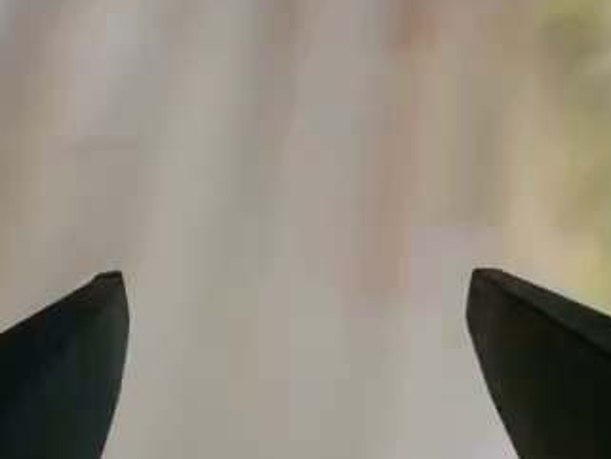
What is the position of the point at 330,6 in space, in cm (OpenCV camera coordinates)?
(1.2, -10.9, 30.1)

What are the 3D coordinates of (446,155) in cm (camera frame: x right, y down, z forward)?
(6.9, -3.7, 31.2)

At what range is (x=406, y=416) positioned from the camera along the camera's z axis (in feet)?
0.873

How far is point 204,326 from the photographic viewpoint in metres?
0.235

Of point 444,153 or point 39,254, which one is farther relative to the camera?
point 444,153

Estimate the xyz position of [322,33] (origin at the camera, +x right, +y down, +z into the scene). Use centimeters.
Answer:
(0.8, -9.4, 29.5)

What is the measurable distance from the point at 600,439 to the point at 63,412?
69 mm

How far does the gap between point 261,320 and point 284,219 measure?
0.143 ft

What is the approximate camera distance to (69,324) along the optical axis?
0.271ft

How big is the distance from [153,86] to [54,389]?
194 millimetres

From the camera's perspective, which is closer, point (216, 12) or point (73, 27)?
point (73, 27)

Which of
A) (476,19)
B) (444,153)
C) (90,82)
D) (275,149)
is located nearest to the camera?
(90,82)

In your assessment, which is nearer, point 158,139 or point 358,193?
point 158,139

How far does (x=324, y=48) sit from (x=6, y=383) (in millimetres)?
253

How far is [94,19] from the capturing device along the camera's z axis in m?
0.243

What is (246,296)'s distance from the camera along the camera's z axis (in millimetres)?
246

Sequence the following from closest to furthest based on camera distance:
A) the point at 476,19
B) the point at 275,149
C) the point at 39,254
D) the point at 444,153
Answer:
the point at 39,254, the point at 275,149, the point at 444,153, the point at 476,19

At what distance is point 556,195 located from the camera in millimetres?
340

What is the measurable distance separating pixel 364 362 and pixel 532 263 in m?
0.112

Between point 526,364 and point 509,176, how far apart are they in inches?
9.63

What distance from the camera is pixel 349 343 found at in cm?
26.2

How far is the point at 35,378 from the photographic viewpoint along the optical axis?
2.74 inches

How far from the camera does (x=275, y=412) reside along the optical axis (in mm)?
240
